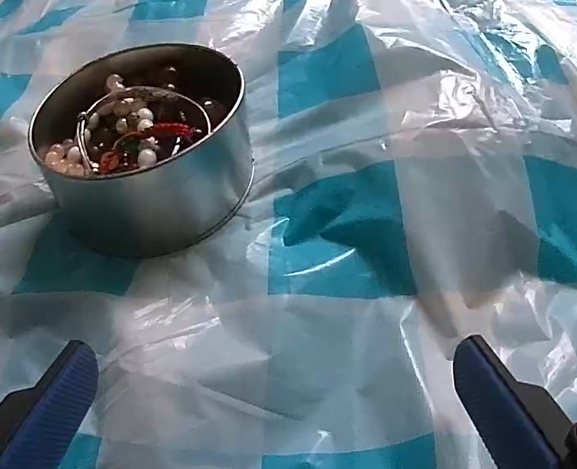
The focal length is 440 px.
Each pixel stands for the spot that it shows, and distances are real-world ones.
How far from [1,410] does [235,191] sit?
0.129 metres

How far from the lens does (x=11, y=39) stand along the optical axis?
27.1 cm

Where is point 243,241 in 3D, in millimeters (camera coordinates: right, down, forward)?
(-18, 3, 174)

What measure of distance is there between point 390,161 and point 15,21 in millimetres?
382

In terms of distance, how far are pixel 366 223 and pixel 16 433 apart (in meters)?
0.137

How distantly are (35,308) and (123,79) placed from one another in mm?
120

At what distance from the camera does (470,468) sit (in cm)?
10.2

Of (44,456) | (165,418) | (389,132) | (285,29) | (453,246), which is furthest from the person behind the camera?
(285,29)

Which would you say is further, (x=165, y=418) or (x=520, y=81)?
(x=520, y=81)

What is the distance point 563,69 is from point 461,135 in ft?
0.327

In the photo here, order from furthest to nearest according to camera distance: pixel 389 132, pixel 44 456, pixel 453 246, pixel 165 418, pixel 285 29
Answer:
pixel 285 29, pixel 389 132, pixel 453 246, pixel 165 418, pixel 44 456

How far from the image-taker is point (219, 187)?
174 millimetres

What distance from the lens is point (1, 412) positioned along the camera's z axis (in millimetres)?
73

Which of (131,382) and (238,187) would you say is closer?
(131,382)

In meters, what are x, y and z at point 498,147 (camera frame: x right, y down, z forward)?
(0.089, -0.036, 0.168)

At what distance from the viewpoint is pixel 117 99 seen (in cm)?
19.4

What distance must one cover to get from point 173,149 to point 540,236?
5.96 inches

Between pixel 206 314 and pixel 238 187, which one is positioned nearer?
pixel 206 314

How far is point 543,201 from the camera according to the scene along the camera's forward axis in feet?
0.525

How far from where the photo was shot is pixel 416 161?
0.560 ft

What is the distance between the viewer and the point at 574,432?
2.52 inches

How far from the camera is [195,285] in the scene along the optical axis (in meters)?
0.162

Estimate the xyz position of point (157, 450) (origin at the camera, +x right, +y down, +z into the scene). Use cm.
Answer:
(-4.3, 7.2, 12.9)
